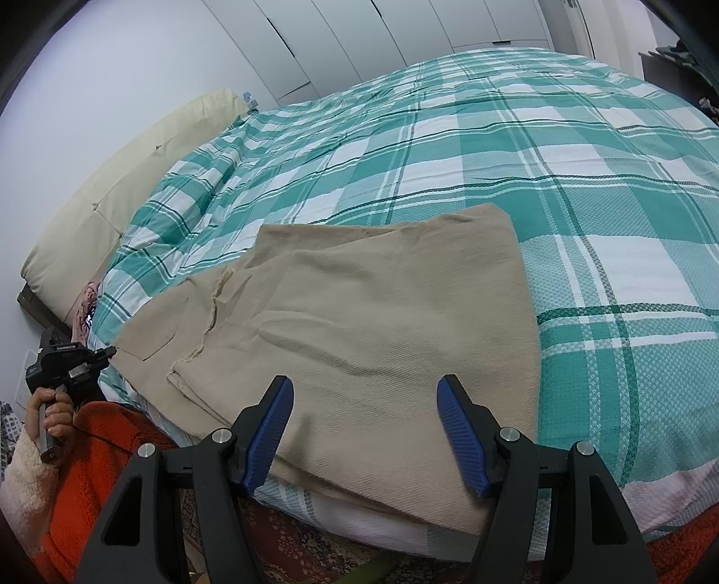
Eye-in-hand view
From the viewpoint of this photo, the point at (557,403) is 0.099 metres away.
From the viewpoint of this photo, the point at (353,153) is 0.442 metres away.
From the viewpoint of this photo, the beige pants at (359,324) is 0.175 metres away.
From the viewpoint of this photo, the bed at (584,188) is 0.176 metres away.
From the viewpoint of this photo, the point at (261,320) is 0.223 metres away.
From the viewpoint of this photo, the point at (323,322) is 0.186 metres away.
